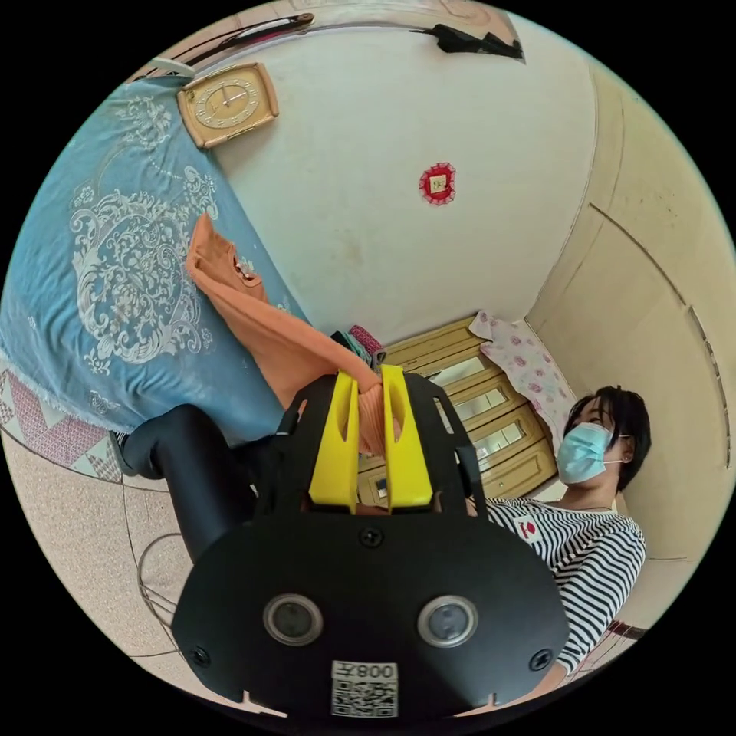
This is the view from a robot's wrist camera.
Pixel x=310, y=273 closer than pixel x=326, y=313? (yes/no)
yes
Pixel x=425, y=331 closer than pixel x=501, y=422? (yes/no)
no
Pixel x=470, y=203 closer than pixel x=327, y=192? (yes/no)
no
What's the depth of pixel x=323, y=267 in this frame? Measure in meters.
1.61
